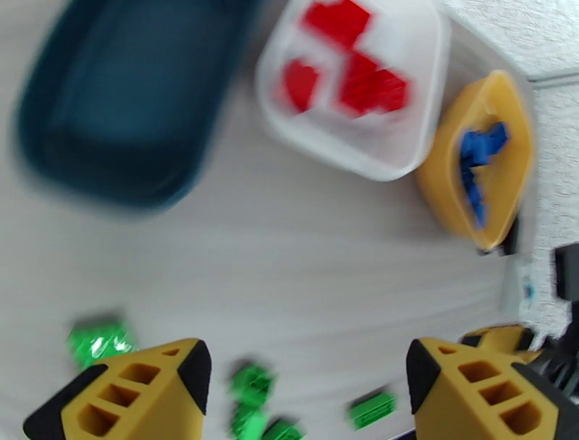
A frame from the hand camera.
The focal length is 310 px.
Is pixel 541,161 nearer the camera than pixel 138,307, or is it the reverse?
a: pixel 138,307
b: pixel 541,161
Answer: a
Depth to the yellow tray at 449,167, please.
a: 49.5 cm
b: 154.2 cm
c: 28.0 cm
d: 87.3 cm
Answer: c
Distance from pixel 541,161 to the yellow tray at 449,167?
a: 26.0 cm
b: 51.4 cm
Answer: b
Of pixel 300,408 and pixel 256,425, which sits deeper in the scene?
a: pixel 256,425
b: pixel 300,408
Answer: b
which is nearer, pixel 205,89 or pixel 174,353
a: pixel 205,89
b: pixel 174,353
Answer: b
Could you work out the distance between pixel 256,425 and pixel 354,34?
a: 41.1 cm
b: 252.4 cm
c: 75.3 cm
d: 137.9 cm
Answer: a
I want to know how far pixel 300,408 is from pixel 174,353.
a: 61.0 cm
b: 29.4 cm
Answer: b
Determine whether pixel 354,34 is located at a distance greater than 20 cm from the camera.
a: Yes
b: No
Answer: a
